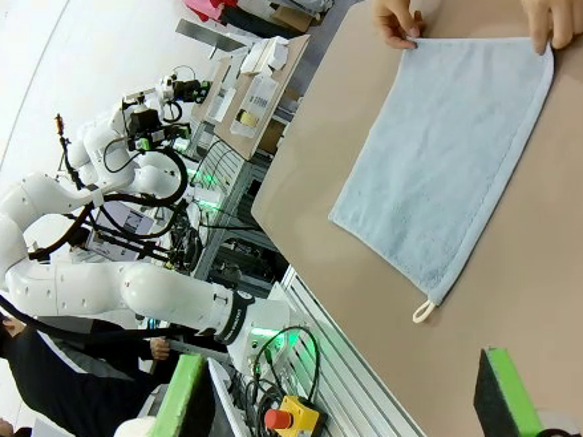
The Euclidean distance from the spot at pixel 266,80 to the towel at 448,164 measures 169 centimetres.
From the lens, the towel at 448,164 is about 59 centimetres away.
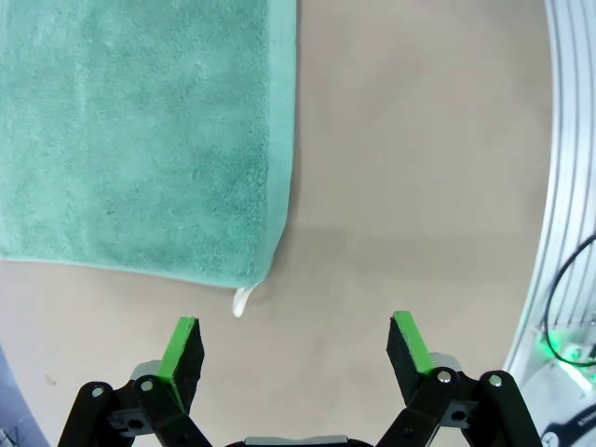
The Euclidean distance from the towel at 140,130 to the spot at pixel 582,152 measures 48 centimetres.
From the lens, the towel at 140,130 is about 22 centimetres away.
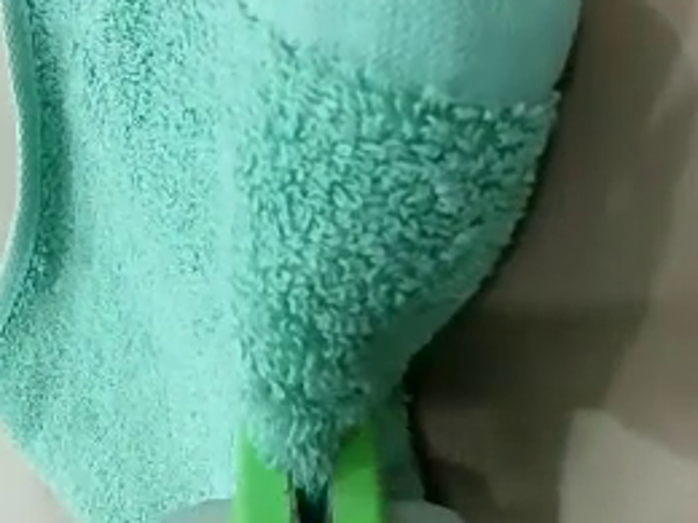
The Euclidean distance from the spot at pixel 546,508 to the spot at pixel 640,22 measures 9 centimetres.
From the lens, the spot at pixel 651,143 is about 13 centimetres away.
